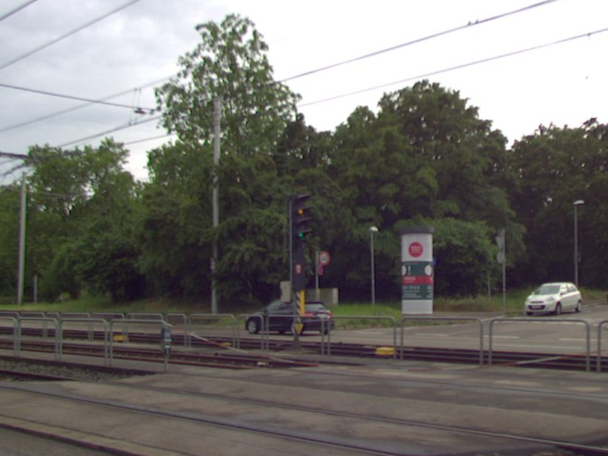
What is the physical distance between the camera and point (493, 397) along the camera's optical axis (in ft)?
31.7

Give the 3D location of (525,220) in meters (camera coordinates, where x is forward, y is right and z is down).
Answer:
(56.75, 17.09, -0.58)

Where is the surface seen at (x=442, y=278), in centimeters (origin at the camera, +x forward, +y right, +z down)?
(4107, 776, 274)

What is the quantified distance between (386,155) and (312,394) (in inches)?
1453

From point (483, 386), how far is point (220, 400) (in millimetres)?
3940

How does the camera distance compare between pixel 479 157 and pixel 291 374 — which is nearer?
pixel 291 374

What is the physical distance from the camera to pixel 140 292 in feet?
165

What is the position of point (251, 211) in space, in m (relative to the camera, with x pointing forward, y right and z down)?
(39.16, -2.69, -0.80)

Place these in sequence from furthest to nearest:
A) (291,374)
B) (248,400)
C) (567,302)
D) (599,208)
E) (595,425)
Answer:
(599,208)
(567,302)
(291,374)
(248,400)
(595,425)

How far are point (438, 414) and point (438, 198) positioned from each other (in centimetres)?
4158

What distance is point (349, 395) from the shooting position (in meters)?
10.3

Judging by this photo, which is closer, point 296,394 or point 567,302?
point 296,394

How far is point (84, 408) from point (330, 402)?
10.9 ft

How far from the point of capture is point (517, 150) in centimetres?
5836

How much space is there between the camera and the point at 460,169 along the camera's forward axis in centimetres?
4750

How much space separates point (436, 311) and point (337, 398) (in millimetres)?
29429

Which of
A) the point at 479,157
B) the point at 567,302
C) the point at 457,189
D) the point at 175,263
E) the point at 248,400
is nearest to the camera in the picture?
the point at 248,400

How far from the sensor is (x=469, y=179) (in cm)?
4611

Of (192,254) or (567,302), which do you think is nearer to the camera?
(567,302)

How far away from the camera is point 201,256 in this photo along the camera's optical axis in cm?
4018

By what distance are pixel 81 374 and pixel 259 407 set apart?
6839 mm

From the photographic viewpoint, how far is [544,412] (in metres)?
8.26

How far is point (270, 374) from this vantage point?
538 inches
